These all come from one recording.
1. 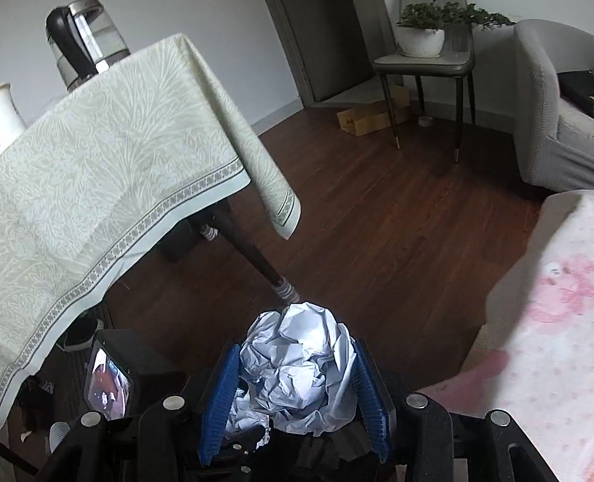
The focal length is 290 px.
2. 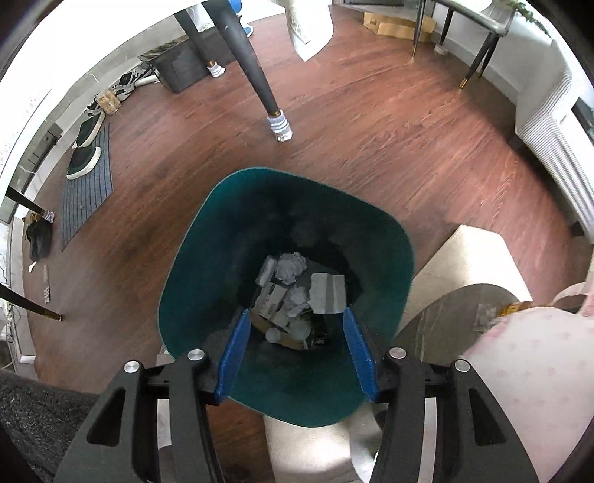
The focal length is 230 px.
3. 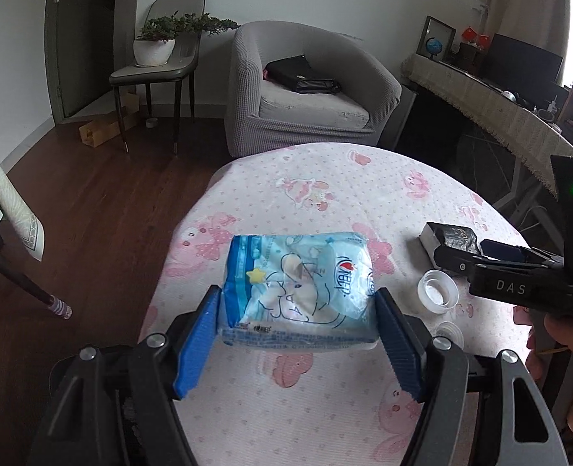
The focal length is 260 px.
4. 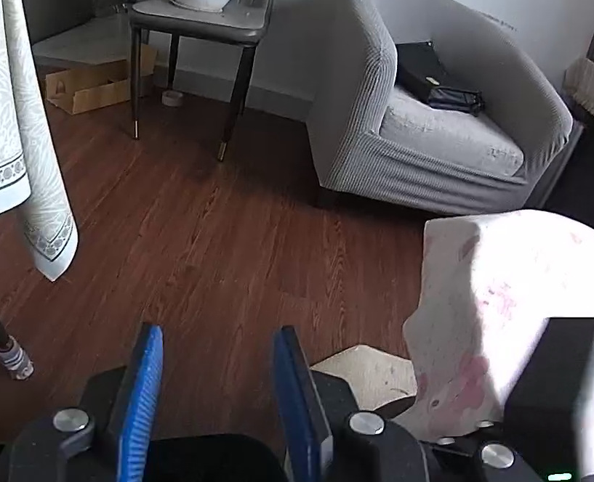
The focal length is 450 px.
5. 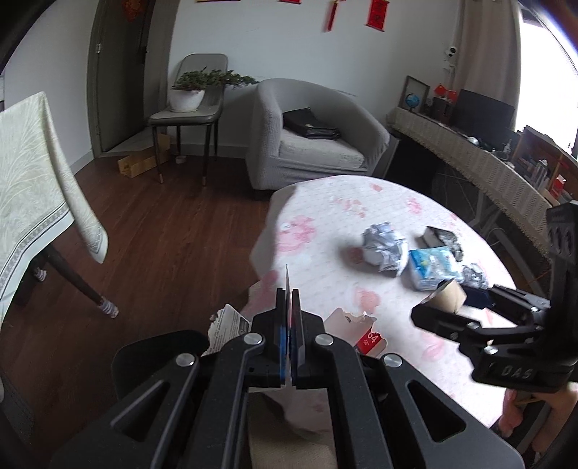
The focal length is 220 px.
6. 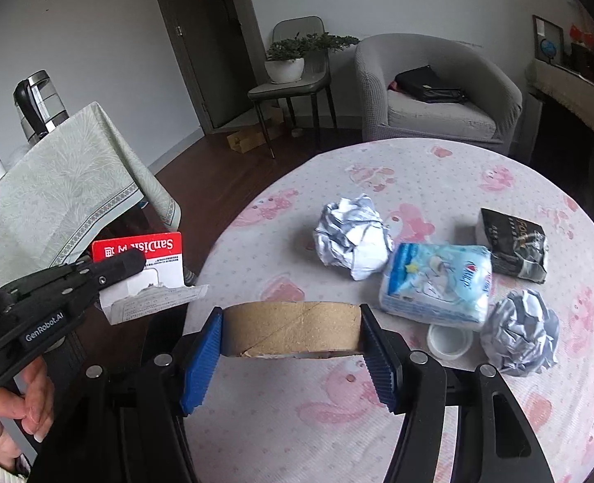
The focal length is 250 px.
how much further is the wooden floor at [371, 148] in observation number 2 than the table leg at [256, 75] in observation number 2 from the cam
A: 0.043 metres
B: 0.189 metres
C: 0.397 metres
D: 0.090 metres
B
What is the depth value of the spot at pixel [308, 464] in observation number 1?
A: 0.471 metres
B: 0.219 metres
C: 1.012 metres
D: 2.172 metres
A
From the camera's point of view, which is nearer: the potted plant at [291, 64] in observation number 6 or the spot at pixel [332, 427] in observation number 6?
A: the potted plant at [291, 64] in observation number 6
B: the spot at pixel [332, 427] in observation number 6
B
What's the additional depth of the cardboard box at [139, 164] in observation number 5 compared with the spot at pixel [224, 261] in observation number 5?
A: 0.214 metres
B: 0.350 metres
B
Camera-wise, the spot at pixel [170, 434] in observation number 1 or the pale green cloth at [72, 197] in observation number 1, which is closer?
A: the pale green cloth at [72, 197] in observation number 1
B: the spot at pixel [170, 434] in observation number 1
B
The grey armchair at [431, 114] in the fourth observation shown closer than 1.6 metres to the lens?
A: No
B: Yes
B
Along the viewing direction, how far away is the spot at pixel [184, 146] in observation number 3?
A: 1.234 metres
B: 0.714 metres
A
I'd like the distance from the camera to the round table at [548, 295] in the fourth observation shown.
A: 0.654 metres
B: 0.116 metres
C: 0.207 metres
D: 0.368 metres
D
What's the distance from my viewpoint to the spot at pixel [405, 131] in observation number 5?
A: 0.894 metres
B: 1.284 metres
B
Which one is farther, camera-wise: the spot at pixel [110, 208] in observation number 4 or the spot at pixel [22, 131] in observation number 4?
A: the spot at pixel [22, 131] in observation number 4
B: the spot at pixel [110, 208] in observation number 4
B
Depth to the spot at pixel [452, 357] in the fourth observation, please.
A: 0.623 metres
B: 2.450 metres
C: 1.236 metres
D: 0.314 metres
D
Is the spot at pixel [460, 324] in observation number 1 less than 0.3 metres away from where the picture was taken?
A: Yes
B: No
B
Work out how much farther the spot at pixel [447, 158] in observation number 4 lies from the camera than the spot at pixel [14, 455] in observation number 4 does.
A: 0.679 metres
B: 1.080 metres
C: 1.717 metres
B
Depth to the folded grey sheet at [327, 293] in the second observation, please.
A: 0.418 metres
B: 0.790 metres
A
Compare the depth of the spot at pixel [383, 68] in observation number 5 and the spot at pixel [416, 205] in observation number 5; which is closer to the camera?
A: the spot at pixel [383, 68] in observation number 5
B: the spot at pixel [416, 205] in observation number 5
B
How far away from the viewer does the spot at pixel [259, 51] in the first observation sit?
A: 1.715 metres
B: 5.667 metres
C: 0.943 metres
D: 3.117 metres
A
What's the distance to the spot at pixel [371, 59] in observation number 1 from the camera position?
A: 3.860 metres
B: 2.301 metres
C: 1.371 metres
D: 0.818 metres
B
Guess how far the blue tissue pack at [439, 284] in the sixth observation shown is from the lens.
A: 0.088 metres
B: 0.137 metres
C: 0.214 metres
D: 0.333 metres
B
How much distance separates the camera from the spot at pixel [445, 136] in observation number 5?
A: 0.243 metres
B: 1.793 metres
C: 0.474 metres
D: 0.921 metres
D
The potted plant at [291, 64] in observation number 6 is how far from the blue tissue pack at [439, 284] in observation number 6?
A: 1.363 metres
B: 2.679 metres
A
